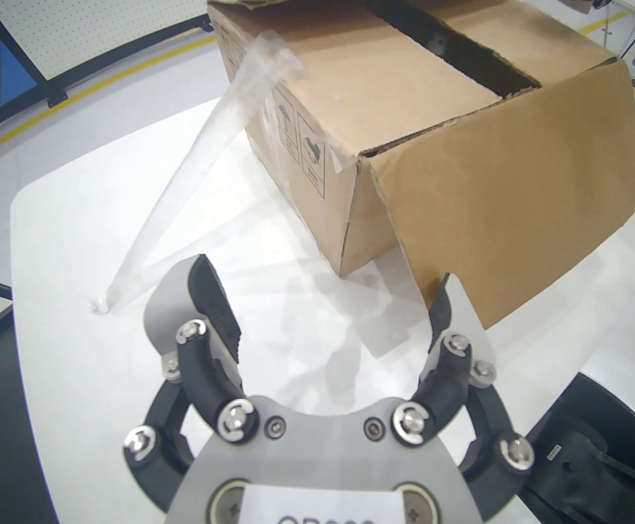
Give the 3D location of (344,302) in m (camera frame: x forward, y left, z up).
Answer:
(0.247, -0.022, -0.042)

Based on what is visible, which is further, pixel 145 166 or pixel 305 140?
pixel 145 166

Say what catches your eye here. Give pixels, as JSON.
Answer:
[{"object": "peeled clear tape strip", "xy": [198, 164]}]

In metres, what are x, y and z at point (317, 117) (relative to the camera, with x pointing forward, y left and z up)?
(0.129, 0.003, 0.080)

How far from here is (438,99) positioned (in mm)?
136

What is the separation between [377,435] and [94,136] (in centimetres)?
193.2

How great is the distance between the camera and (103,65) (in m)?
1.53

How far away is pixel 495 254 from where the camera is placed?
13.8 centimetres

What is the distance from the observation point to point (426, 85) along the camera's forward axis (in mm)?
142

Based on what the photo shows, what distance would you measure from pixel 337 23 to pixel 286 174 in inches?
4.92

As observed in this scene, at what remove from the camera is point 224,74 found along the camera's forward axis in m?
1.46

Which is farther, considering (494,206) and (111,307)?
(111,307)

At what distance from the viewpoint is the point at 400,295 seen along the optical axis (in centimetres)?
24.9

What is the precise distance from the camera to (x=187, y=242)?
278 mm

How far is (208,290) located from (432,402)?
3.57 inches

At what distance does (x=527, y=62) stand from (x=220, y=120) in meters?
0.25

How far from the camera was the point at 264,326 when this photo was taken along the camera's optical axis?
0.24 metres

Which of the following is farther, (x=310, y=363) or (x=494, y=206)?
(x=310, y=363)
